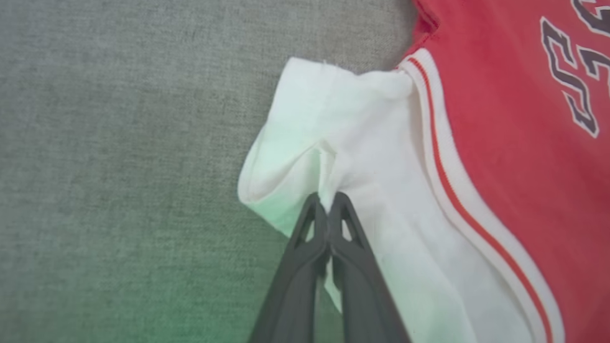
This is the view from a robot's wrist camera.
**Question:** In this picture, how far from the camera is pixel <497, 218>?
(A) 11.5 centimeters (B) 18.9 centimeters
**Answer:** A

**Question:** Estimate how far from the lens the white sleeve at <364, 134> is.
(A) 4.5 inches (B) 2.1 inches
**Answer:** A

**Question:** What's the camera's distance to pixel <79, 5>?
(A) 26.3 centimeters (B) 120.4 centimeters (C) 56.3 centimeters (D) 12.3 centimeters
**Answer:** D

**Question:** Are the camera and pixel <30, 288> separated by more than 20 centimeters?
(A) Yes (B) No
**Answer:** B

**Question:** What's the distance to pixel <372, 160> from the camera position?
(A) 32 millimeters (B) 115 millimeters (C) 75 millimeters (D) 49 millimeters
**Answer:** B

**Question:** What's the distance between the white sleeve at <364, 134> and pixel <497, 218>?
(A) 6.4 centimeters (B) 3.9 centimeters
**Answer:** A

